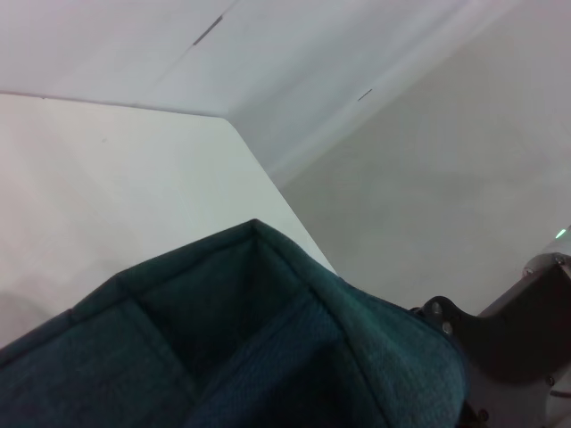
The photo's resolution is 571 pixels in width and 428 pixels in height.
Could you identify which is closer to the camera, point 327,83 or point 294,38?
point 294,38

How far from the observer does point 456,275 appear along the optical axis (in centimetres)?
165.6

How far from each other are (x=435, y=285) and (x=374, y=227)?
0.845 feet

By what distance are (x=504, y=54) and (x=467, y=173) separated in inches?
13.21

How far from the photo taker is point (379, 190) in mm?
1663

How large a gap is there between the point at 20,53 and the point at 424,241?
140.1 centimetres

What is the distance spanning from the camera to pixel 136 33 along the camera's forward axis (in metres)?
0.501

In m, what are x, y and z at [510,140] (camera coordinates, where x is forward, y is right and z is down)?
(1.532, 0.644, -0.212)

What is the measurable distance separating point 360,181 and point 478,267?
17.10 inches

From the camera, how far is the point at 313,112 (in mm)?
1146

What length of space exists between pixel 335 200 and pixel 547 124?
2.060 ft

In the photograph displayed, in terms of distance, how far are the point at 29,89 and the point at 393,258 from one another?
136.4 centimetres

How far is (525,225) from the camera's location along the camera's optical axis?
61.83 inches

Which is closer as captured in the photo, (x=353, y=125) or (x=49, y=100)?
(x=49, y=100)

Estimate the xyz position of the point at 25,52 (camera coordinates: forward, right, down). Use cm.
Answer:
(43.4, -20.1, -13.0)

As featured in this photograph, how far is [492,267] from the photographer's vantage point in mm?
1621

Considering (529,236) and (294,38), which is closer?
(294,38)

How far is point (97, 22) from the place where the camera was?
1.492 feet

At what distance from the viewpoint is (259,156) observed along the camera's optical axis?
46.93 inches

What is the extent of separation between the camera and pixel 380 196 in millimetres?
1666

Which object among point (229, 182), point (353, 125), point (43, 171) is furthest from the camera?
point (353, 125)

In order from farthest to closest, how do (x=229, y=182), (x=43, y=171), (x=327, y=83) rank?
1. (x=327, y=83)
2. (x=229, y=182)
3. (x=43, y=171)

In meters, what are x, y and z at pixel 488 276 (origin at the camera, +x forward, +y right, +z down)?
(1.631, 0.620, 0.181)
